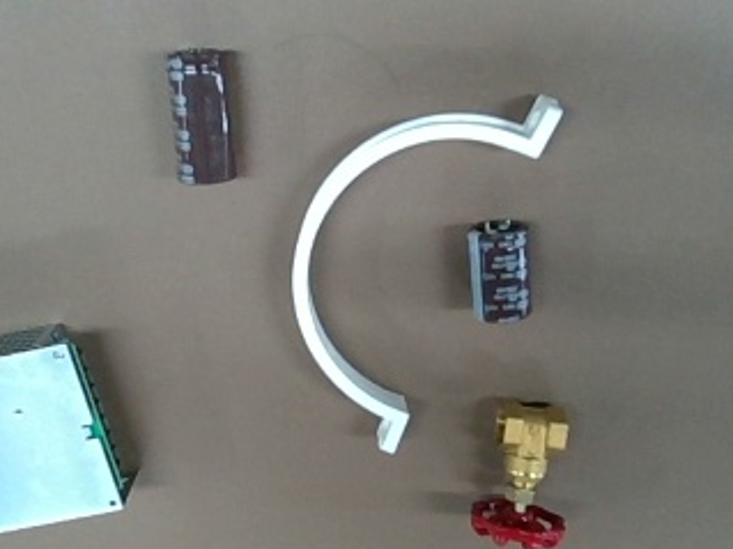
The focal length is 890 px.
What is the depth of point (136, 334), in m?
0.48
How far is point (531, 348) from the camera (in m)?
0.48
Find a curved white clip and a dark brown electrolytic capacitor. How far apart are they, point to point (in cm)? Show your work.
Curved white clip: at (525, 138), depth: about 41.9 cm
Dark brown electrolytic capacitor: at (203, 72), depth: about 41.1 cm
Difference across the image: about 15.3 cm
Depth difference = 41.9 - 41.1 = 0.8 cm
Total distance = sqrt(difference across the image^2 + depth difference^2) = sqrt(15.3^2 + 0.8^2) = 15.3 cm
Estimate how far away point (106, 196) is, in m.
0.45
